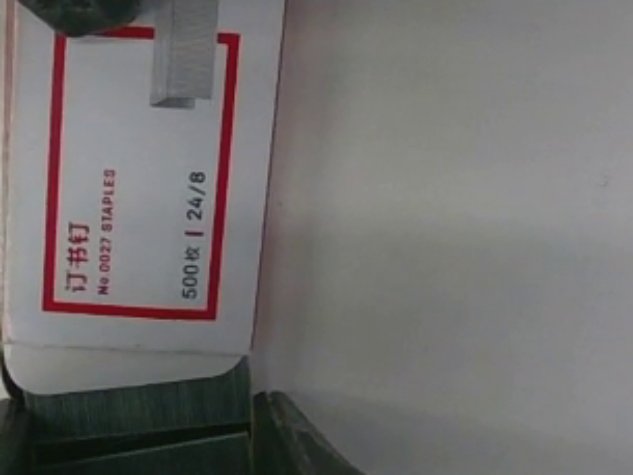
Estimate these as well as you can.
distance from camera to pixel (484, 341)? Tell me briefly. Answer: Around 15.8 centimeters.
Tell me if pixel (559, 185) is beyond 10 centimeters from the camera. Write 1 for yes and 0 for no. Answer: 1
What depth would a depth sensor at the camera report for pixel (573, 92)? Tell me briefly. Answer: Looks like 15.4 centimeters.
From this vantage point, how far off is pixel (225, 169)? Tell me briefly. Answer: Approximately 13.6 centimeters.
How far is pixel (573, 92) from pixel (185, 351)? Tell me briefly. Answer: Close to 7.4 centimeters.
